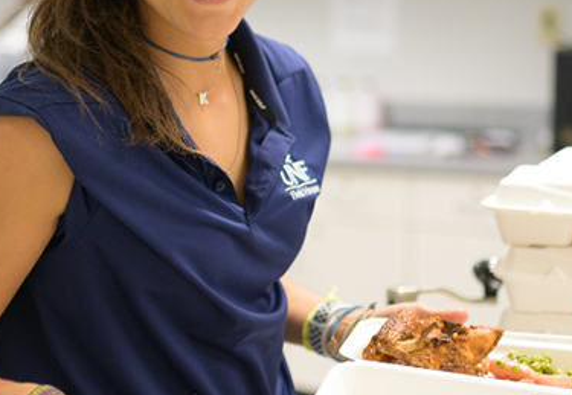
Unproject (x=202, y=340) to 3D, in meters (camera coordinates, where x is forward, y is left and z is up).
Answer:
(1.32, 0.09, -0.16)

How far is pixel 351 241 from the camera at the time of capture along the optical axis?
399cm

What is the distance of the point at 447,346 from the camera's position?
1226mm

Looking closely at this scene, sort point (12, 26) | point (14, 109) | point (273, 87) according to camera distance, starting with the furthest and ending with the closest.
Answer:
point (12, 26) > point (273, 87) > point (14, 109)

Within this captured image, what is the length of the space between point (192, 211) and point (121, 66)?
18 centimetres

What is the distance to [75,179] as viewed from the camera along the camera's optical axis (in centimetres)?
122

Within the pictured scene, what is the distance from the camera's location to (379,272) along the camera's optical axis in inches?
156

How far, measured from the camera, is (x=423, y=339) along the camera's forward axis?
4.07 ft

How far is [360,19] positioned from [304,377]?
1.37 meters

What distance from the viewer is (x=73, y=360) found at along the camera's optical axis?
128 cm

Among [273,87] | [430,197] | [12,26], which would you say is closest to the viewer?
[273,87]

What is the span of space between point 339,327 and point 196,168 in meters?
0.32

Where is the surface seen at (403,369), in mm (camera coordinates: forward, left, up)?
(1176, -114, -168)

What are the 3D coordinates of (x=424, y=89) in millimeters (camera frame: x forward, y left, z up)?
(4442, -506, 397)

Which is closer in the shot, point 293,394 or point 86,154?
point 86,154

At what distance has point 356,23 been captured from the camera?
449cm

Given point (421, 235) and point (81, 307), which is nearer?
point (81, 307)

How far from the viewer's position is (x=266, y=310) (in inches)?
54.9

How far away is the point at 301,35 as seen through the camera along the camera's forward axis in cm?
457

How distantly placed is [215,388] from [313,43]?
3330 millimetres

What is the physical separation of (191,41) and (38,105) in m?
0.24

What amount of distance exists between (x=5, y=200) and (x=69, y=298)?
0.14 meters

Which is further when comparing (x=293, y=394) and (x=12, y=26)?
(x=12, y=26)
